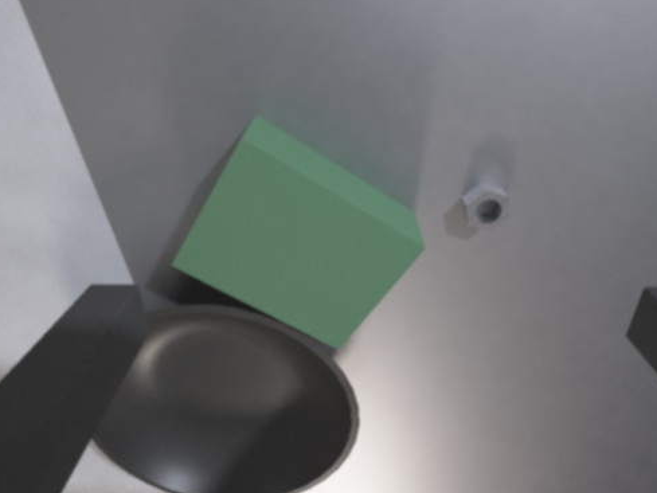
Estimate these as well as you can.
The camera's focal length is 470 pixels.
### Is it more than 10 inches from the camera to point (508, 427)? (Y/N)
N

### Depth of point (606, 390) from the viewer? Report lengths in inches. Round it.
8 inches

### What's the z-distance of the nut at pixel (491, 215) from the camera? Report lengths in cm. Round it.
15 centimetres

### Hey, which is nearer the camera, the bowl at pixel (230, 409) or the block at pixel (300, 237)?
the block

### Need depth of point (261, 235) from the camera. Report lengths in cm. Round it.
14 centimetres

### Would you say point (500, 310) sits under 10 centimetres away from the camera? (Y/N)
N

